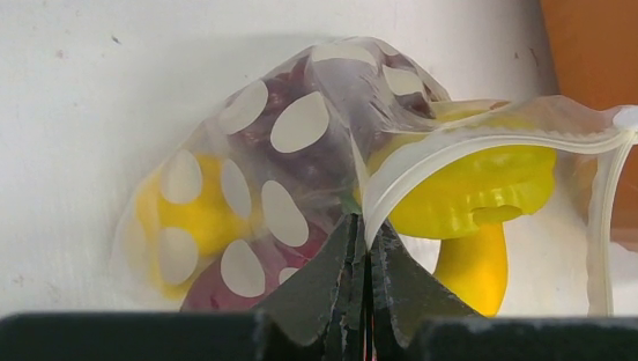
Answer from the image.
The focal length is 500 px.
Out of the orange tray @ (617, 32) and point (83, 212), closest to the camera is the orange tray @ (617, 32).
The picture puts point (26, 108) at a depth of thirty-four centimetres.
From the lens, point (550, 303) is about thirty-eight centimetres away.
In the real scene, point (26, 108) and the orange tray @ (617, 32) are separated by thirty-eight centimetres, point to point.
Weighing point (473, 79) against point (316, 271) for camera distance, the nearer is point (316, 271).
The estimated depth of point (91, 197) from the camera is thirty-four centimetres.
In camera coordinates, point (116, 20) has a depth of thirty-six centimetres.
